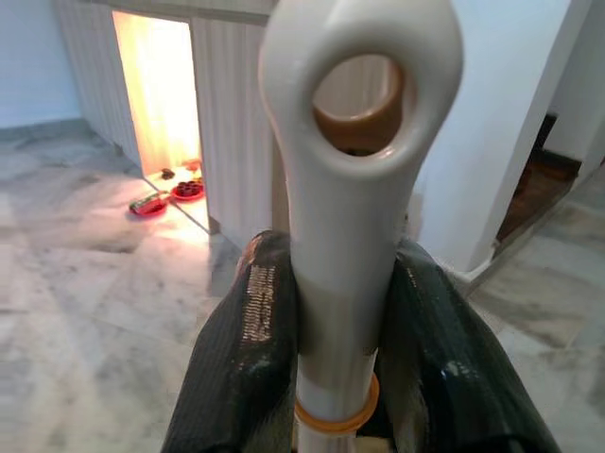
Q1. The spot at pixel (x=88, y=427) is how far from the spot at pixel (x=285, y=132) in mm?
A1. 1032 mm.

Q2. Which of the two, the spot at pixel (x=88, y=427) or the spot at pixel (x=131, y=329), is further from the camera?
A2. The spot at pixel (x=131, y=329).

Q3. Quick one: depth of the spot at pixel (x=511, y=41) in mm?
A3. 912 mm.

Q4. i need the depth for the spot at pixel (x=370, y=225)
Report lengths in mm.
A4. 64 mm.

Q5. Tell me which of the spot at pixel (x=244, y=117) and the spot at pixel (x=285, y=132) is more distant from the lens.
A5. The spot at pixel (x=244, y=117).

